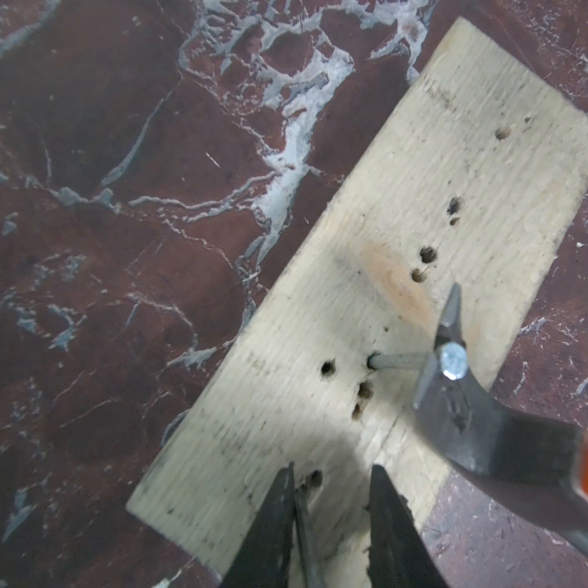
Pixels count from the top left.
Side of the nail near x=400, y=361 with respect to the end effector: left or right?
right
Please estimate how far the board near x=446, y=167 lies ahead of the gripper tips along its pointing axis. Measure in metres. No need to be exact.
0.07 m
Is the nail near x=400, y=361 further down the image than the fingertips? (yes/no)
no
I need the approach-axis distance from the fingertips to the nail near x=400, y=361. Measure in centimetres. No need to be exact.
2 cm
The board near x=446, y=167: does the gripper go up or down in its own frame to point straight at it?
up
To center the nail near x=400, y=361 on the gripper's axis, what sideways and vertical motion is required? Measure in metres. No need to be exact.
0.02 m to the right; 0.02 m up
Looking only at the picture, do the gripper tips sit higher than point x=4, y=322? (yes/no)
no
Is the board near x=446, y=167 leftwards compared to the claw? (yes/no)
no
